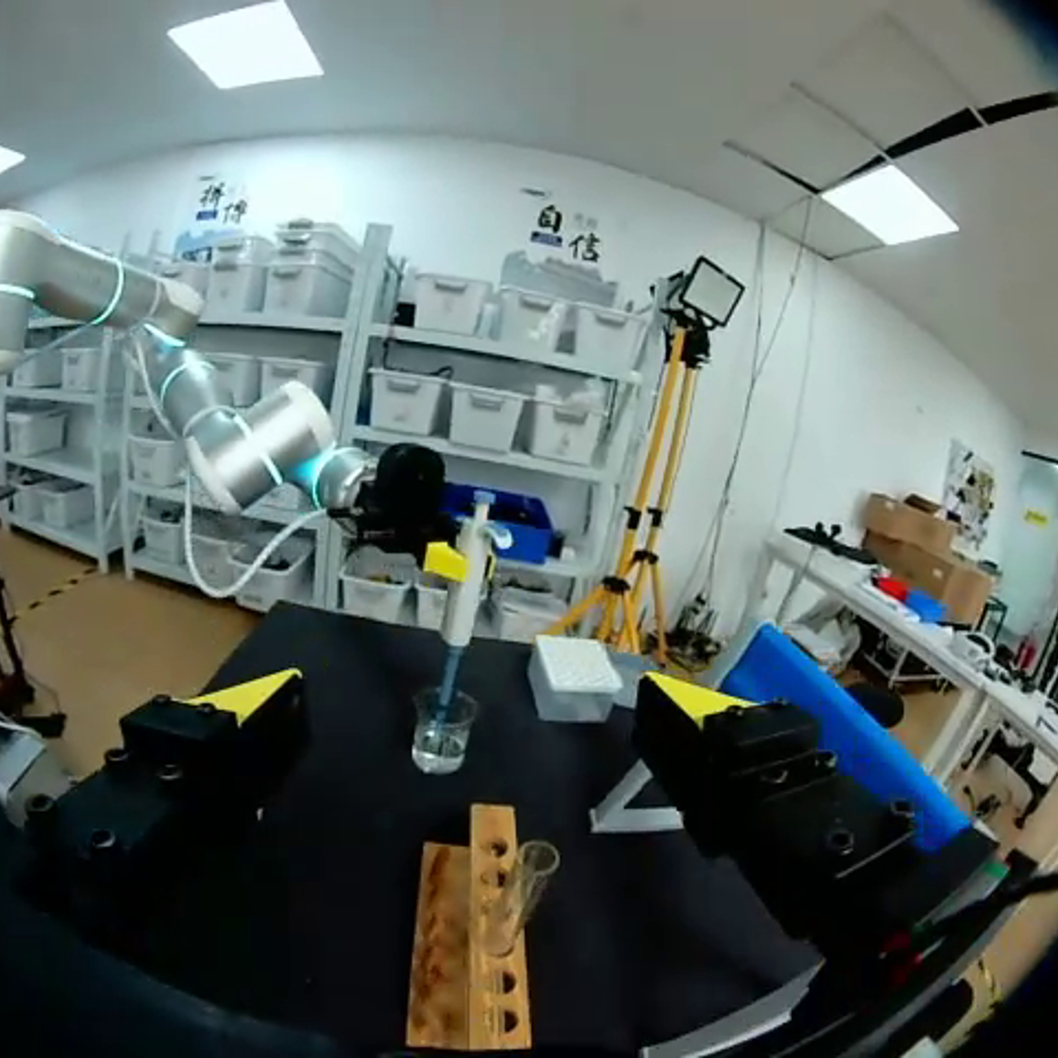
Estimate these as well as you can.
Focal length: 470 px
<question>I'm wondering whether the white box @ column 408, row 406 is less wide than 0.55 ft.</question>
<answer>no</answer>
